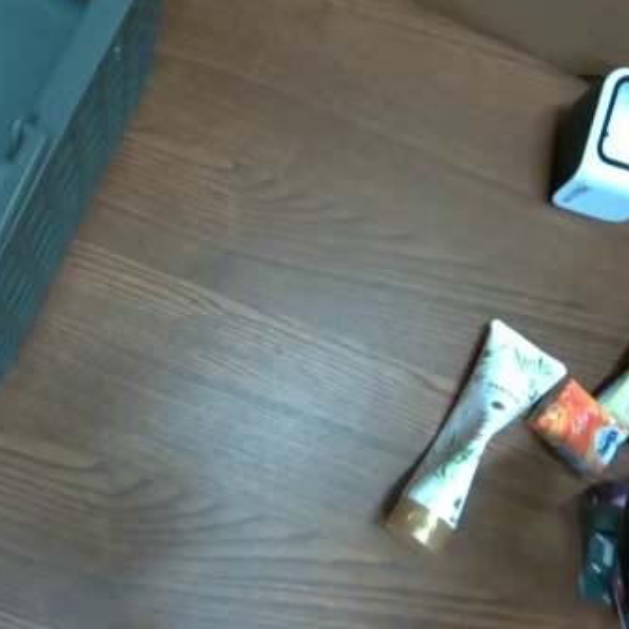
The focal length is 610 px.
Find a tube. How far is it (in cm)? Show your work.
Pixel: (519, 373)
Edges: (398, 536), (531, 343)
Size in the image = √((531 - 398)² + (536 - 343)²) = 234 px
Actual size ≈ 20.8 cm
Depth = focal length · actual size / size in the image = 610 · 20.8 / 234 = 54.2 cm
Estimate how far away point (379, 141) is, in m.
0.599
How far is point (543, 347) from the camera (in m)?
0.583
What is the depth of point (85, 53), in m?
0.260
